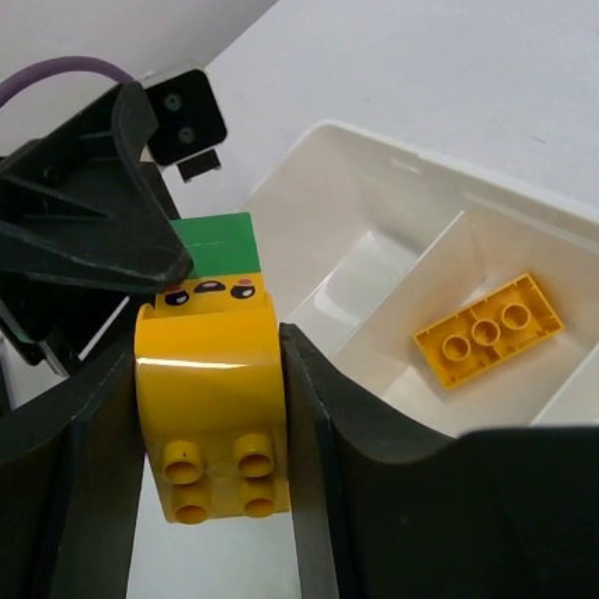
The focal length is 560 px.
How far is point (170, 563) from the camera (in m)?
0.325
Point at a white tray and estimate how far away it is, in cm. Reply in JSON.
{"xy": [382, 234], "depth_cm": 37.2}
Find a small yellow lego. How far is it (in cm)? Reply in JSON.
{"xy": [208, 350], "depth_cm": 12.8}
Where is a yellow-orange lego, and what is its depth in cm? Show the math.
Location: (512, 319)
Edge pixels: (429, 364), (548, 300)
Size in pixels = sqrt((548 - 429)**2 + (364 - 300)**2) = 135 px
Real size ~ 6.3 cm
Depth = focal length * real size / size in pixels = 560 * 6.3 / 135 = 26.1 cm
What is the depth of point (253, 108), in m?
0.545
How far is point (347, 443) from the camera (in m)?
0.070
